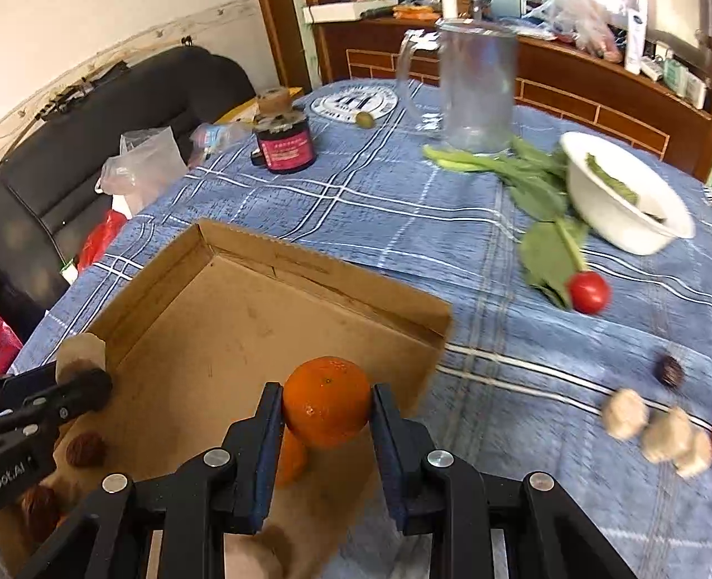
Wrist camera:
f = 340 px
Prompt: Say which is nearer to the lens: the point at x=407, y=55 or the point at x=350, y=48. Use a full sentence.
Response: Of the point at x=407, y=55 and the point at x=350, y=48, the shallower in depth is the point at x=407, y=55.

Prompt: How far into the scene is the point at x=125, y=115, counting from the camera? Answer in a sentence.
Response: The distance from the camera to the point at x=125, y=115 comes out to 779 mm.

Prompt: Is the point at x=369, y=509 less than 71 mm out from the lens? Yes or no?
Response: No.

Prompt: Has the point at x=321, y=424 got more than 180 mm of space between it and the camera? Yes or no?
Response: No.

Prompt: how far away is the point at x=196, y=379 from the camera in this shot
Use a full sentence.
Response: The distance from the camera to the point at x=196, y=379 is 196 mm.

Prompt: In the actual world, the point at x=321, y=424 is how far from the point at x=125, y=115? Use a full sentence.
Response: The estimated distance from the point at x=125, y=115 to the point at x=321, y=424 is 1131 mm.

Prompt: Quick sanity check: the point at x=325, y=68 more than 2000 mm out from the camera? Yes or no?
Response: No.

